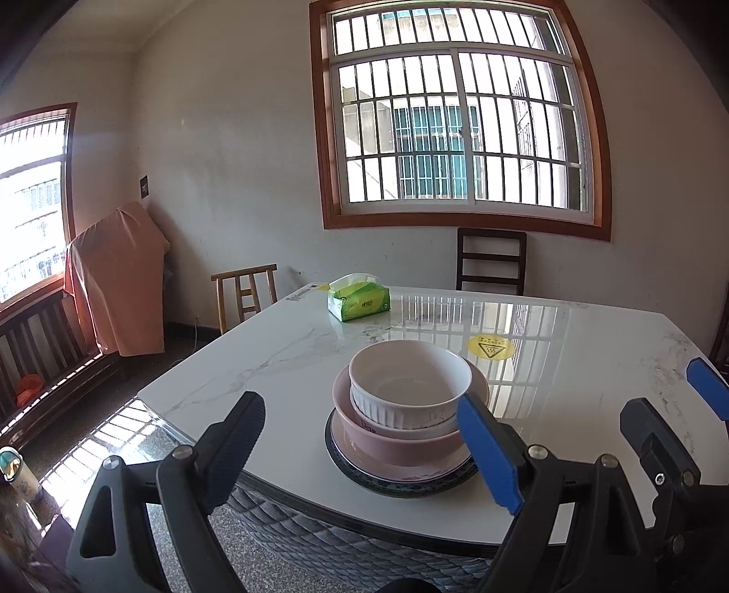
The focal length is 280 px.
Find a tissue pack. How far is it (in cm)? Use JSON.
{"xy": [359, 302], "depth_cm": 64.0}
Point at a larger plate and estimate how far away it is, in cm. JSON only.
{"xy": [401, 489], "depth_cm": 21.2}
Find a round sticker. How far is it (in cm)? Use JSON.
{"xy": [491, 348], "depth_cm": 48.3}
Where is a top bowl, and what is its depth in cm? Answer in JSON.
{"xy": [410, 379], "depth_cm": 27.7}
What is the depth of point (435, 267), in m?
1.308
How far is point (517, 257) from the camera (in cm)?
113.5
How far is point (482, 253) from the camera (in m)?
1.204
